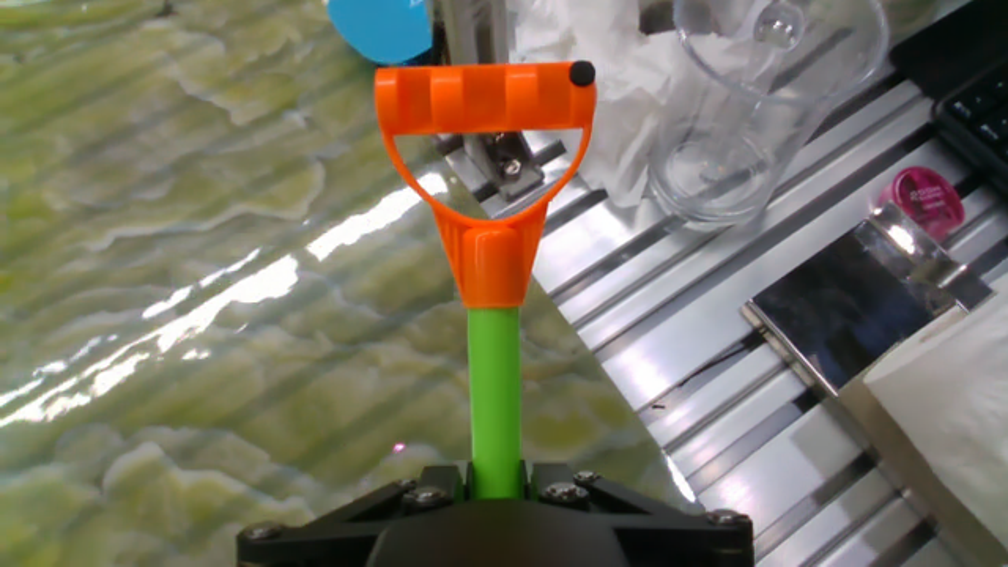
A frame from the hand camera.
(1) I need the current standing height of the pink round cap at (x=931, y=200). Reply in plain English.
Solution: The pink round cap at (x=931, y=200) stands 20mm high.
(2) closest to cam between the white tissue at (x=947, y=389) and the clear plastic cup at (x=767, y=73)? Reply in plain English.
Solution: Of the white tissue at (x=947, y=389) and the clear plastic cup at (x=767, y=73), the shallower in depth is the white tissue.
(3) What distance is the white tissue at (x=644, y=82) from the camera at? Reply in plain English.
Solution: From the lens, the white tissue at (x=644, y=82) is about 400mm away.
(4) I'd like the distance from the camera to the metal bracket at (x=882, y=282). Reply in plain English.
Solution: The estimated depth of the metal bracket at (x=882, y=282) from the camera is 387mm.
